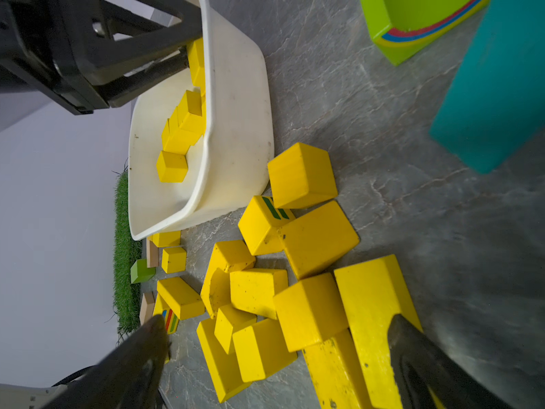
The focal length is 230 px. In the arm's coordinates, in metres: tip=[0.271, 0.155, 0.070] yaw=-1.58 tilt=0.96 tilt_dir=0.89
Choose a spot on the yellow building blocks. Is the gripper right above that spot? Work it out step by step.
Yellow building blocks: at (311, 311)
Spot straight below the gripper: (337, 303)
Error right in the image ≈ -0.007 m
Error up in the image ≈ -0.002 m
Image right, in the arm's axes = (cos(yaw), sin(yaw)) = (cos(-1.58), sin(-1.58)) = (-0.009, -1.000)
Image up, in the arm's axes = (-sin(yaw), cos(yaw)) = (1.000, -0.009)
Move = error right × image right + error up × image up = -0.007 × (-0.009, -1.000) + (-0.002) × (1.000, -0.009) = (-0.002, 0.007) m
New position = tip + move = (0.271, 0.155) + (-0.002, 0.007) = (0.269, 0.162) m
Distance to move = √((-0.002)² + 0.007²) = 0.007 m
Lined up (within 0.02 m)? 0.007 < 0.02, so yes
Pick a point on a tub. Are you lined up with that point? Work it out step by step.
Tub: at (239, 106)
Spot straight below the gripper: (337, 303)
Error right in the image ≈ -0.057 m
Error up in the image ≈ 0.113 m
Image right, in the arm's axes = (cos(yaw), sin(yaw)) = (cos(-1.58), sin(-1.58)) = (-0.009, -1.000)
Image up, in the arm's axes = (-sin(yaw), cos(yaw)) = (1.000, -0.009)
Move = error right × image right + error up × image up = -0.057 × (-0.009, -1.000) + 0.113 × (1.000, -0.009) = (0.114, 0.056) m
New position = tip + move = (0.271, 0.155) + (0.114, 0.056) = (0.385, 0.211) m
Distance to move = √(0.114² + 0.056²) = 0.127 m
Lined up (within 0.02 m)? 0.127 ≥ 0.02, so no
